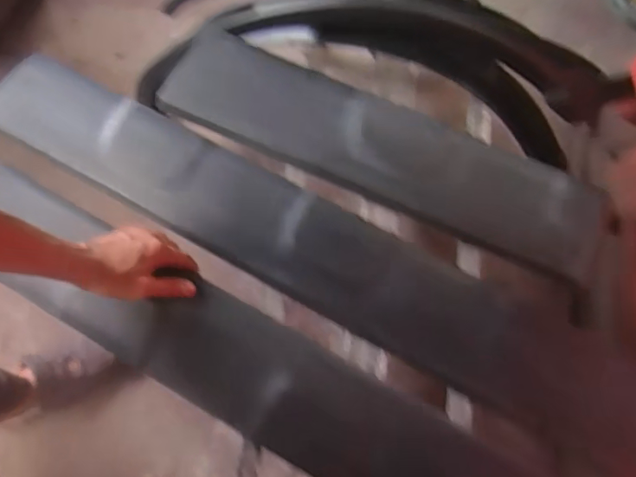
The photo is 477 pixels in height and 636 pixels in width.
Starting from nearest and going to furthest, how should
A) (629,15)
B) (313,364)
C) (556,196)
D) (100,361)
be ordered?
(313,364), (556,196), (100,361), (629,15)

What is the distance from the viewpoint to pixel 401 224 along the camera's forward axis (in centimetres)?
64.7

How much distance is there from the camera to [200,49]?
680 mm

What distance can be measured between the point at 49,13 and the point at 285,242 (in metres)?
0.926

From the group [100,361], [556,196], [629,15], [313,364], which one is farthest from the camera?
[629,15]

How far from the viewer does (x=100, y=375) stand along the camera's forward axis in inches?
35.03

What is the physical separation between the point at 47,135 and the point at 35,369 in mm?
452

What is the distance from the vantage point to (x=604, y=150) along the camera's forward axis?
96.7 cm

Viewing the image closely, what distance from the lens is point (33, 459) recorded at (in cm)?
87.9

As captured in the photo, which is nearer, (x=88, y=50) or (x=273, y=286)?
(x=273, y=286)

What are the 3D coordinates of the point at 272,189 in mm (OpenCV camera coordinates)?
(-59, -64, 631)

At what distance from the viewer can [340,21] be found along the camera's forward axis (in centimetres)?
64.8

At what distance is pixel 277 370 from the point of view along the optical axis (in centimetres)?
56.8

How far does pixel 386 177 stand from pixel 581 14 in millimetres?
785

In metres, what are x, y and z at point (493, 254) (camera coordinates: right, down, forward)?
(0.224, 0.020, 0.629)

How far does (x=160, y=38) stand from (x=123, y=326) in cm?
73.1

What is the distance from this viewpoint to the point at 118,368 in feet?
2.933

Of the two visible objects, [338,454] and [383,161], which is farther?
[383,161]

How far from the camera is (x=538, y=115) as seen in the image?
28.11 inches

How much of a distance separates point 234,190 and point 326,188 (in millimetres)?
122

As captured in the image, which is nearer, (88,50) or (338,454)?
(338,454)

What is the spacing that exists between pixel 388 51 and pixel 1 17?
0.826 m

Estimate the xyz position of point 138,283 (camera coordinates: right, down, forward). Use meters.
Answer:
(-0.201, 0.050, 0.547)
